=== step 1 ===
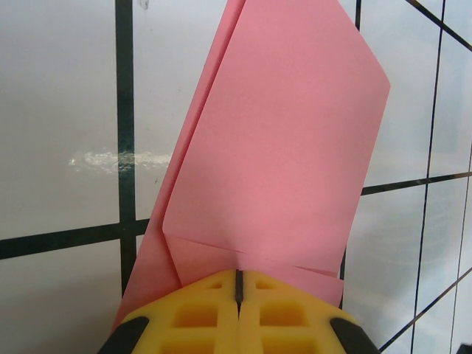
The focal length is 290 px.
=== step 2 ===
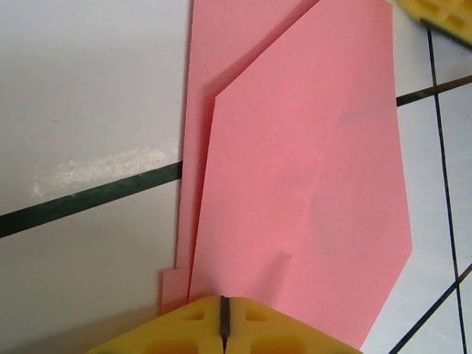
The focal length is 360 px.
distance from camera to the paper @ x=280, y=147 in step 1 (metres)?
0.103
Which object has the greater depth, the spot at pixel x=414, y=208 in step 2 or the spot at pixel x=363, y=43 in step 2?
spot at pixel x=414, y=208 in step 2
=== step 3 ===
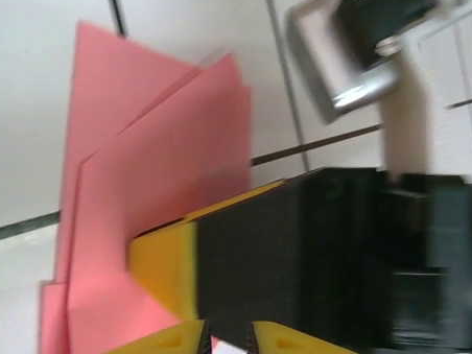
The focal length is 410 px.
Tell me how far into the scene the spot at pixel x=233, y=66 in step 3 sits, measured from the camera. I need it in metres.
0.210
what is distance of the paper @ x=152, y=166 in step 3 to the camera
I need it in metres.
0.170
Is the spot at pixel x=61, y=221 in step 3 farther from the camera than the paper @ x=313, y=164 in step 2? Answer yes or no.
Yes.
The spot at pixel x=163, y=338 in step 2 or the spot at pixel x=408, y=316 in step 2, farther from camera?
spot at pixel x=408, y=316 in step 2
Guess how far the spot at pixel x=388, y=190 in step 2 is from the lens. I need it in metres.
0.149
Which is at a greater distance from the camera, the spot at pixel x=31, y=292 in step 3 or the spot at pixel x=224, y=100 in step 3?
spot at pixel x=224, y=100 in step 3
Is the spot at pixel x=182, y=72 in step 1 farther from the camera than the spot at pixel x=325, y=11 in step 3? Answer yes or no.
No.
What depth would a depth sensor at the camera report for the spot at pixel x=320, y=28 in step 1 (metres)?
0.110
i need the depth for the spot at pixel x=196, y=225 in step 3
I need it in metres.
0.130
